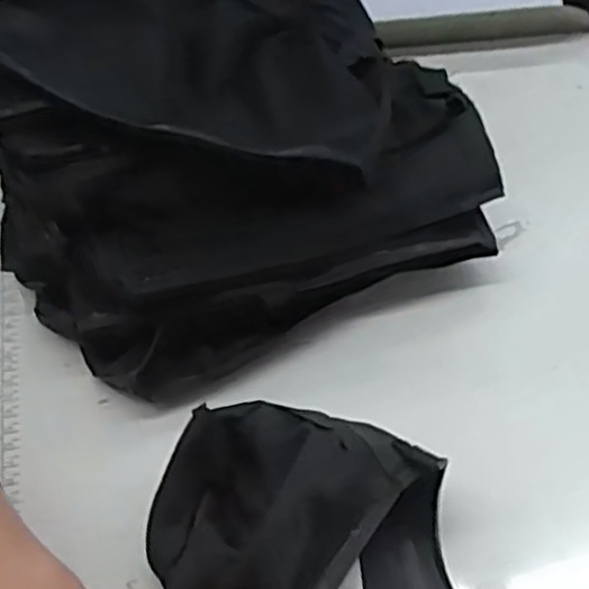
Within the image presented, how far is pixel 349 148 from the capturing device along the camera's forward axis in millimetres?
406

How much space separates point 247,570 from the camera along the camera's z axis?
0.286 metres

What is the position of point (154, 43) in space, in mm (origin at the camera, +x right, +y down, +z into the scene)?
(-76, -137, 435)

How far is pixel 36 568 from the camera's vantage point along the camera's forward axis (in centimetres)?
28.1

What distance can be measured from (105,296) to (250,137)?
4.40 inches

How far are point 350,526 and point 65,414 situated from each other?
6.81 inches

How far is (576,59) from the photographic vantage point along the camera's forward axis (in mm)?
651

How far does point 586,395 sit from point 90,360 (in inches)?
10.76

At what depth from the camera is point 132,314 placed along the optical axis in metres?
0.402

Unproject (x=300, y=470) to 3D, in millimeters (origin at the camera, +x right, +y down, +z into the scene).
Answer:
(2, 68, 292)

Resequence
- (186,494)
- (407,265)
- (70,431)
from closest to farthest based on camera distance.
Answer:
(186,494)
(70,431)
(407,265)

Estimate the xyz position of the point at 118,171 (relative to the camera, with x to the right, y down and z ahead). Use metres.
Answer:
(-0.091, -0.063, 0.410)

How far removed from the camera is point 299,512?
28.9cm

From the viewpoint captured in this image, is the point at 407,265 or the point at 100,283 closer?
the point at 100,283

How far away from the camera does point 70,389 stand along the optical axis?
408mm

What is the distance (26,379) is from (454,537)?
236 mm

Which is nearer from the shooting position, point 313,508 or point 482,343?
point 313,508

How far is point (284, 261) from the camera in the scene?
41.3cm

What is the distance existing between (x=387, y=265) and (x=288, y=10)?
176 mm

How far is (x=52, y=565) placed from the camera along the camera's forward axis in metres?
0.283

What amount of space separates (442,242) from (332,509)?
0.193 metres

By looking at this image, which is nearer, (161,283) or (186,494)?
(186,494)

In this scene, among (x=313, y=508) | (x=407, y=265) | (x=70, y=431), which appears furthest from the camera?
(x=407, y=265)
